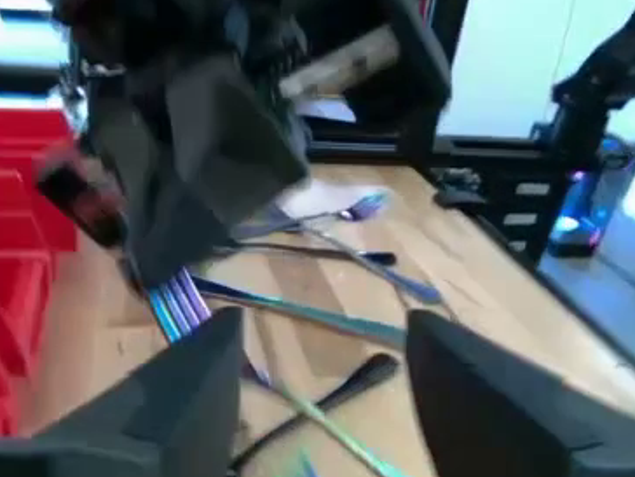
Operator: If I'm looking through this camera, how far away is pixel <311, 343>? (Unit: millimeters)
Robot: Its depth is about 381 mm.
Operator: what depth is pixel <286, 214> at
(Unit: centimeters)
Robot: The depth is 54.7 cm.
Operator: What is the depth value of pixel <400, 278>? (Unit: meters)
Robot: Around 0.469 m.
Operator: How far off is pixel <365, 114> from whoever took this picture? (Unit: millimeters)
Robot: It's 221 mm away.
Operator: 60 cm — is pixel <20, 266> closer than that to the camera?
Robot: yes
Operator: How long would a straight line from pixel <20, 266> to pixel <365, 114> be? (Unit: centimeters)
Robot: I'd say 22.6 cm.
